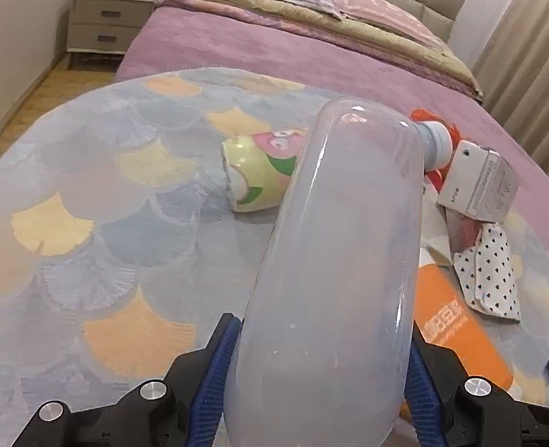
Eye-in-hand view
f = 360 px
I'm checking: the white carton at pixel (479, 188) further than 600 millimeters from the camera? nope
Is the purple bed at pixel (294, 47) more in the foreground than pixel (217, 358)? nope
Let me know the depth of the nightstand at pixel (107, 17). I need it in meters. 1.583 meters
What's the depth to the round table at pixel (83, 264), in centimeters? 19.4 centimeters
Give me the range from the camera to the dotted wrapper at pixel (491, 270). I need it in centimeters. 26.4 centimeters
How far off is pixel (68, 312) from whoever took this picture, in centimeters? 17.2 centimeters
